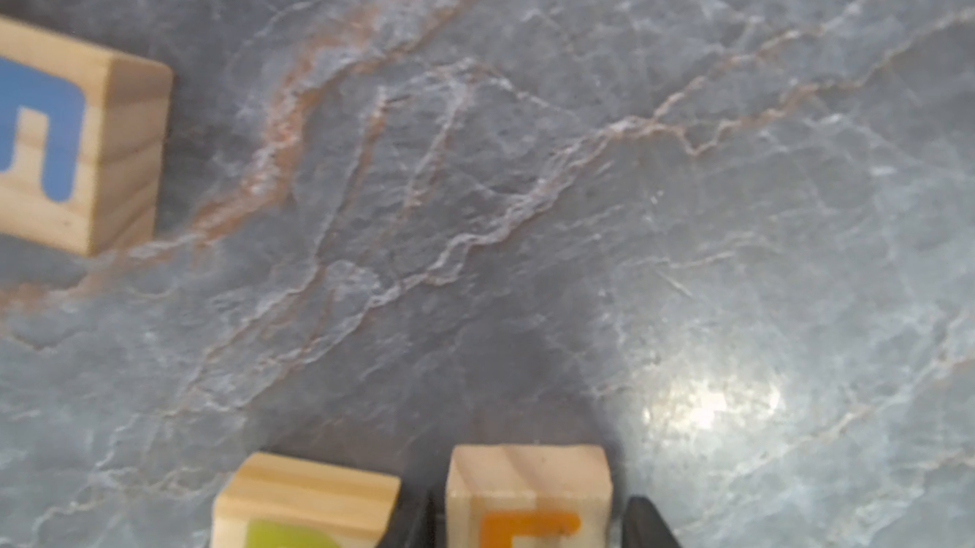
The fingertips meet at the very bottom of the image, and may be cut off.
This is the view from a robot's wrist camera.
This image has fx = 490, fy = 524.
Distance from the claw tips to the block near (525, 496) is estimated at 1.3cm.
